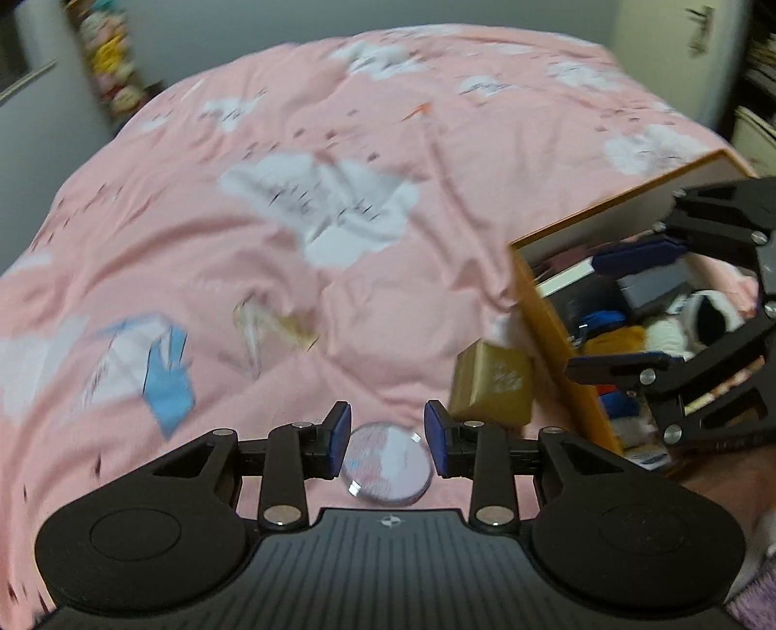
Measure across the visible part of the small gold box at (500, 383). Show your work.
Actual size ~ 6.8 cm
Edge pixels: (453, 377), (533, 388)
Size in the image = sqrt((533 - 453)**2 + (388 - 377)**2) = 81 px
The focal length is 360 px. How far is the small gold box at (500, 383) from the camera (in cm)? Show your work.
Distance = focal length * actual size / size in the image = 360 * 6.8 / 81 = 30.2 cm
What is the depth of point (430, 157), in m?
0.434
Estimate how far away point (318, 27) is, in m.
1.471
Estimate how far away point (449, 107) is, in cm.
56.0
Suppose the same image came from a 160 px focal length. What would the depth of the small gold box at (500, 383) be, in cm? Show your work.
Distance = focal length * actual size / size in the image = 160 * 6.8 / 81 = 13.4 cm
